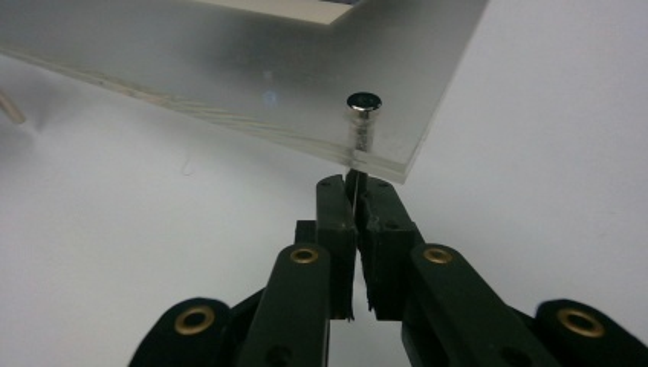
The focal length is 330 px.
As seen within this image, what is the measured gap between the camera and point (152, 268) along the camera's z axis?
0.479 ft

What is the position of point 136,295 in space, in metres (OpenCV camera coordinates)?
(-0.079, 0.048, 0.140)

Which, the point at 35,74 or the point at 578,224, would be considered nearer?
the point at 578,224

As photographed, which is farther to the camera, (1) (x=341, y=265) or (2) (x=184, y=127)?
(2) (x=184, y=127)

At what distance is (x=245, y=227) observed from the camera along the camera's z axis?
153mm

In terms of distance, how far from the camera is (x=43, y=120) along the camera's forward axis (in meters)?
0.21

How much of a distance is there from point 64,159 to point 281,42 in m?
0.15

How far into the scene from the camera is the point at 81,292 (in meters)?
0.14

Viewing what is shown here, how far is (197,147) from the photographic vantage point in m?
0.18

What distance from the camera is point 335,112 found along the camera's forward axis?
17.1 cm

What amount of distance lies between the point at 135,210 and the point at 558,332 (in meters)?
0.17

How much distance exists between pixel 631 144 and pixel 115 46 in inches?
11.44

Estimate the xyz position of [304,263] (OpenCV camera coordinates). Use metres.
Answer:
(-0.004, 0.016, 0.068)

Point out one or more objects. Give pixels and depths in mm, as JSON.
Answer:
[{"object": "metal standoff", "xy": [364, 104], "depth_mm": 80}]

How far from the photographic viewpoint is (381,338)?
0.12 m

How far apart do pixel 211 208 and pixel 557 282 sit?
149 millimetres

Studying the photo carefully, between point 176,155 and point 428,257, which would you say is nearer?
point 428,257

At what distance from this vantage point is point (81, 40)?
0.21 meters
